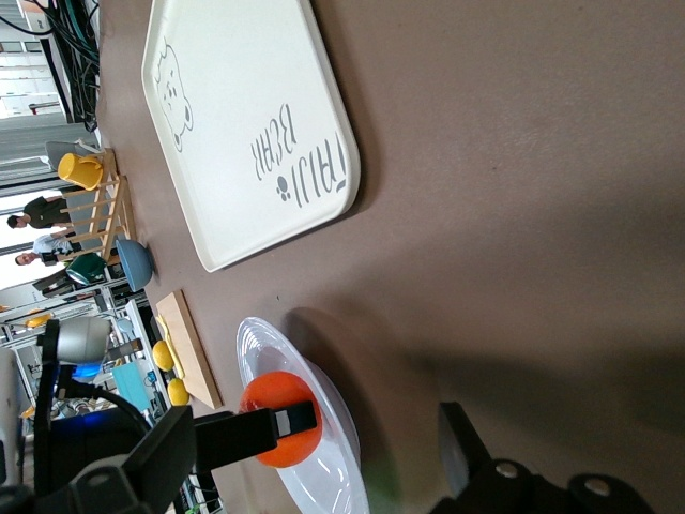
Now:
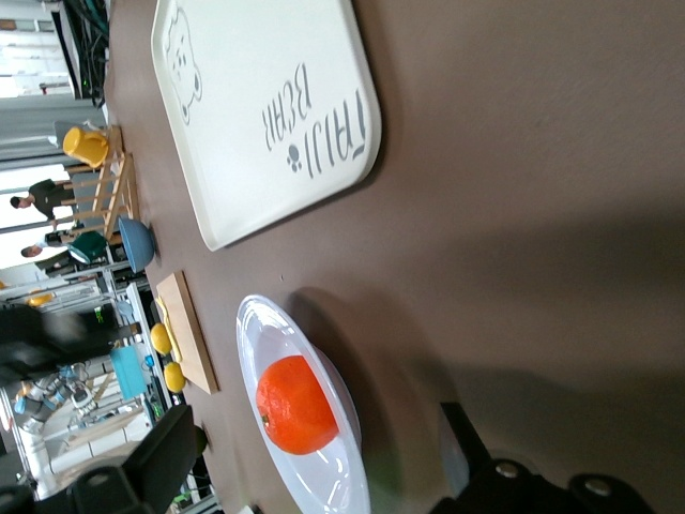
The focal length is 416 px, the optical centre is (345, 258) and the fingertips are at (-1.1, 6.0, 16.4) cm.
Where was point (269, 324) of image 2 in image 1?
[267, 344]
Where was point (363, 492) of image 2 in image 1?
[362, 497]
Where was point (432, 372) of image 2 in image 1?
[427, 372]
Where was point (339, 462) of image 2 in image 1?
[340, 471]
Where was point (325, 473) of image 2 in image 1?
[328, 483]
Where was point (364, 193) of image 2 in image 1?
[349, 222]
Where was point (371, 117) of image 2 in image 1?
[350, 156]
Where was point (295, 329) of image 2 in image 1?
[292, 349]
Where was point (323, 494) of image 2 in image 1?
[327, 503]
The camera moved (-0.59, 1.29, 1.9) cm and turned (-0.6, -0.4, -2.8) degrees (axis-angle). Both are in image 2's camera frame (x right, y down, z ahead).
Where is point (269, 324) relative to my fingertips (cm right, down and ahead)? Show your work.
In image 1: (267, 344)
Lens distortion: small, but the parallax is too slight for a reliable depth
Depth by eye ≈ 35.8 cm
Right of the camera = (x - centre x) × depth / focal length = (269 - 345) × 35.8 / 416 = -6.5 cm
Down from the camera = (y - centre y) × depth / focal length = (324 - 258) × 35.8 / 416 = 5.7 cm
From the fingertips = (right, down, depth) - fingertips = (-6.5, 5.7, 35.8) - (-1.1, 6.0, 16.4) = (-5.4, -0.3, 19.4) cm
Between the fingers? no
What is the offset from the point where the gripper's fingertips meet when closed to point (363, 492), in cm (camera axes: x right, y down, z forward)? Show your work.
In image 1: (362, 497)
Lens distortion: small
Without the rotation = (362, 497) rotated by (0.6, 0.4, 2.8) degrees = (353, 492)
Disparity in x = 353 - 363 = -10 px
Pixels from centre = 353 - 345 = 8 px
Depth = (focal length × move right - pixels from centre × move ahead) / disparity = (416 × (-0.59) - 8 × 1.9) / (-10) = (-245.44 - 15.2) / (-10) = -260.64 / (-10) = 26.1 cm
Right of the camera = (x - centre x) × depth / focal length = (363 - 345) × 26.1 / 416 = 1.1 cm
Down from the camera = (y - centre y) × depth / focal length = (492 - 258) × 26.1 / 416 = 14.7 cm
From the fingertips = (right, down, depth) - fingertips = (1.1, 14.7, 26.1) - (-1.1, 6.0, 16.4) = (2.2, 8.7, 9.7) cm
Between the fingers? no
